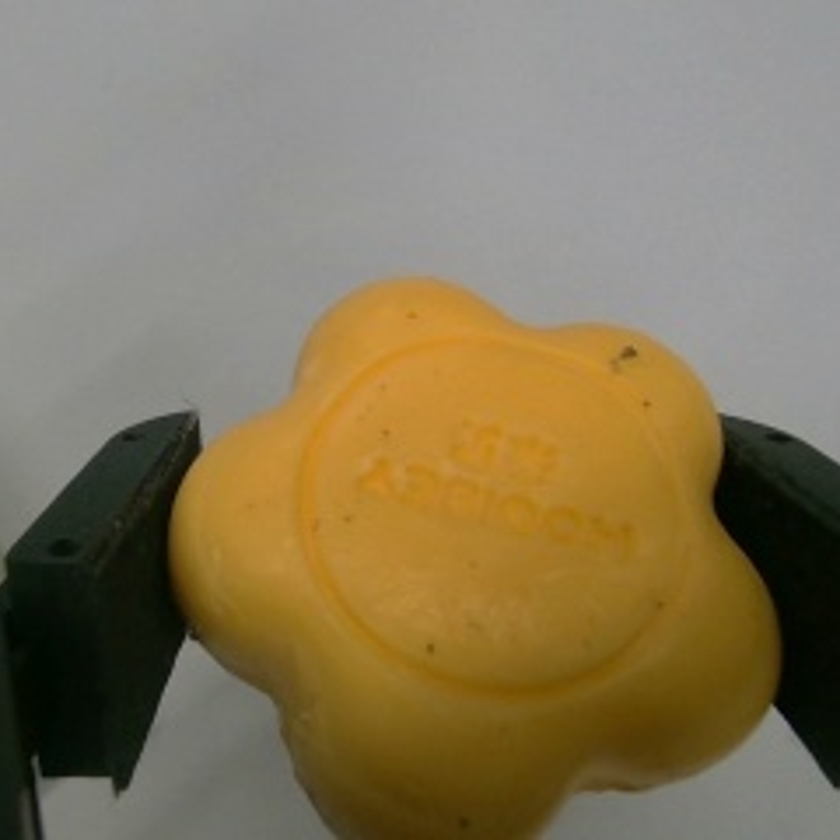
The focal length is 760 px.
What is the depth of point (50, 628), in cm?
6.6
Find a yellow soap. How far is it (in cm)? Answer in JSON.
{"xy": [463, 575], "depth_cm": 6.5}
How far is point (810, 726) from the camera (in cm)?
7.4
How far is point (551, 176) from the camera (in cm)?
18.3
